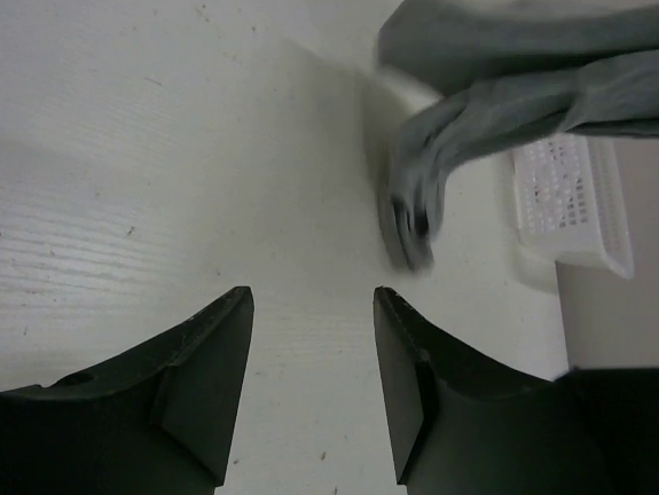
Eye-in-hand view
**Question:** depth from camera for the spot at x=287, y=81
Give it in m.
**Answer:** I'd estimate 0.326 meters.

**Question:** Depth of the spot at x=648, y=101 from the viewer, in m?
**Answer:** Somewhere near 0.279 meters.

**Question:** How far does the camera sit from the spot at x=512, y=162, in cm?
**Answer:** Somewhere near 66.3 centimeters.

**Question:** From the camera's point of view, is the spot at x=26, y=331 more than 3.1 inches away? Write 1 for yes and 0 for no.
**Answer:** 1

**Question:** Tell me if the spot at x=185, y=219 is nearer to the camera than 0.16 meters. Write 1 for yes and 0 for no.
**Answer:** 0

